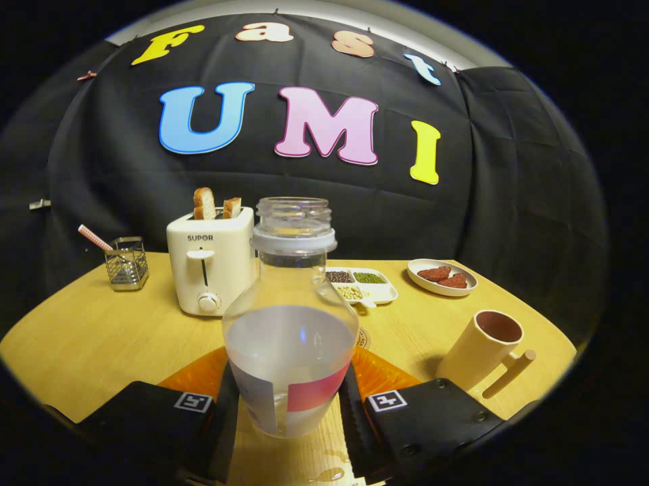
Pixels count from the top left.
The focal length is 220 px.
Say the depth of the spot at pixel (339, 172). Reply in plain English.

Its depth is about 0.677 meters.

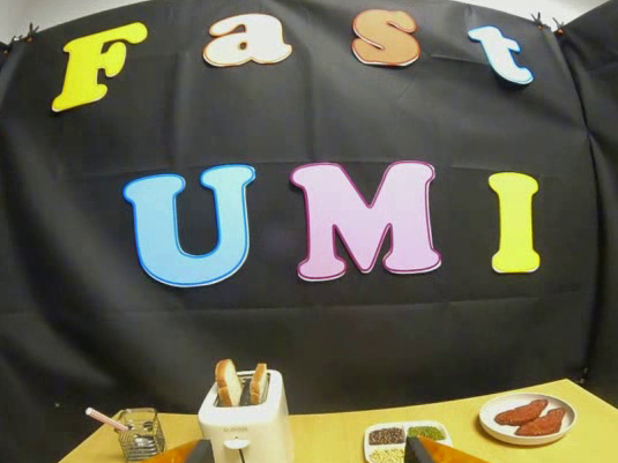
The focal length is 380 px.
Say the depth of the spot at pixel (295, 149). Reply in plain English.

Its depth is about 0.884 meters.

